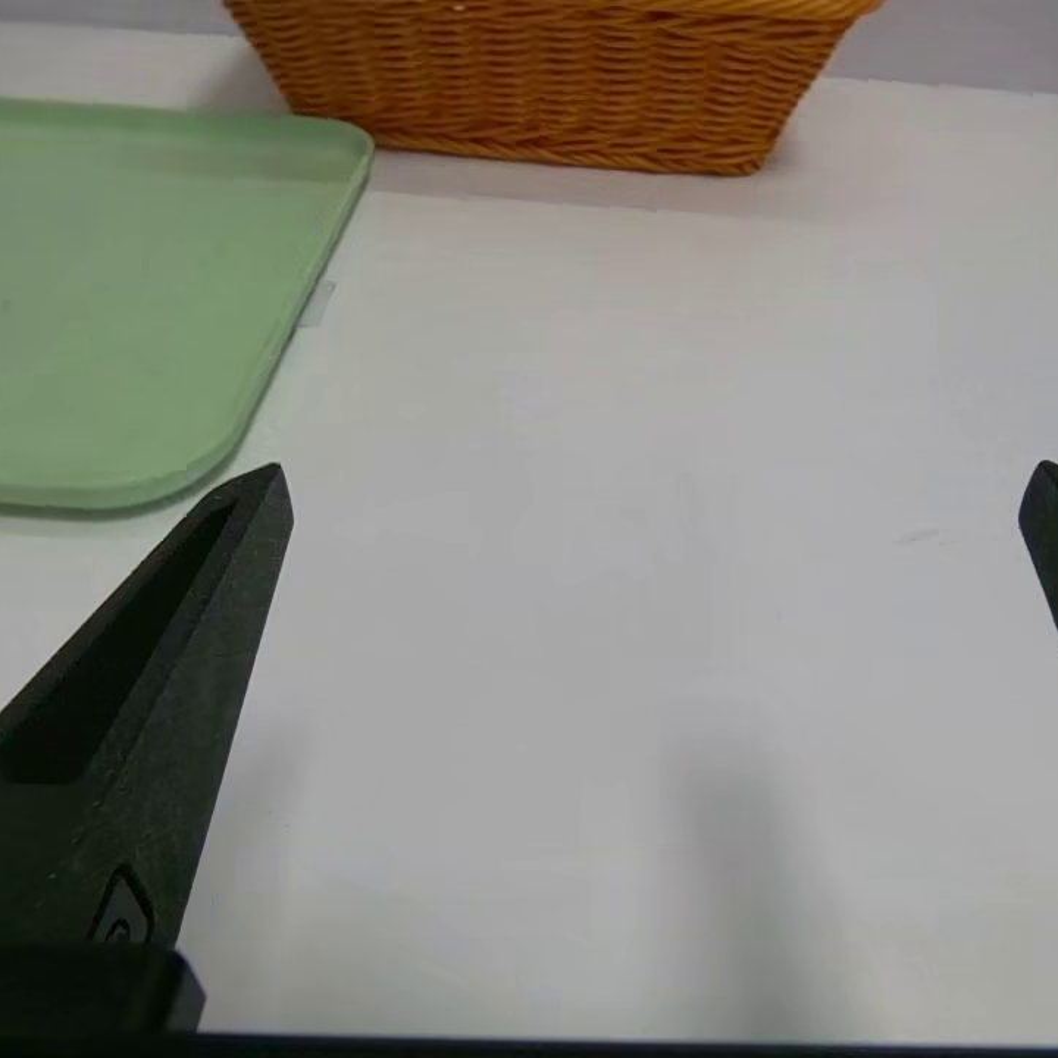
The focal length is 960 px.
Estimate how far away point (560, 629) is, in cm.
24.2
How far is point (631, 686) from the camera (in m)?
0.230
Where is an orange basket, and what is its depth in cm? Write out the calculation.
Pixel: (651, 85)
Edge pixels: (279, 87), (807, 87)
Span in pixels = 807 − 279 = 528 px
True span ≈ 23.5 cm
Depth = focal length × true span / span in pixels = 960 × 23.5 / 528 = 42.7 cm
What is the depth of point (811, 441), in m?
0.305
